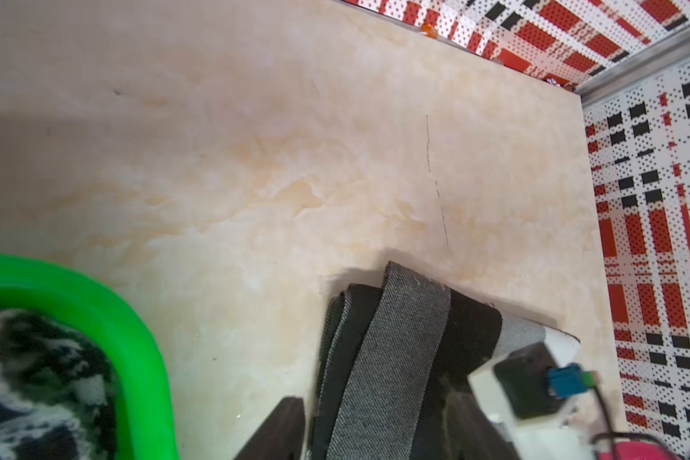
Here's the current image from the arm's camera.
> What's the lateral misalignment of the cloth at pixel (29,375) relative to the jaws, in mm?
Best guess: 146 millimeters to the left.
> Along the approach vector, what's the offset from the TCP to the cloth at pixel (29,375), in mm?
Around 26 millimeters to go.
